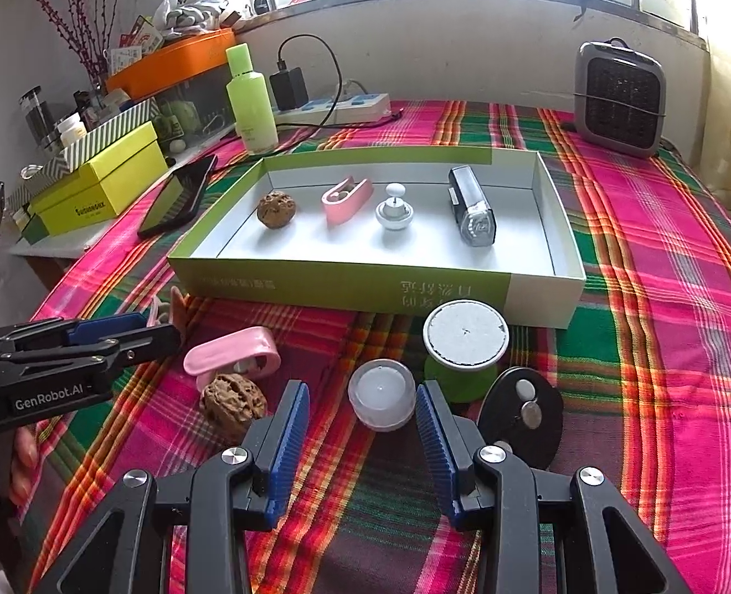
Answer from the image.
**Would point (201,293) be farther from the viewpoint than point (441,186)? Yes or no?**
no

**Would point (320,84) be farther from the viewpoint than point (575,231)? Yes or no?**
yes

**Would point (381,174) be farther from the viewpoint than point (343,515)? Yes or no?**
yes

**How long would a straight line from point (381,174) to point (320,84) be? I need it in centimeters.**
about 45.9cm

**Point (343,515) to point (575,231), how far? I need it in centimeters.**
about 22.6cm

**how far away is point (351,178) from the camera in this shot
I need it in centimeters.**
about 26.8cm

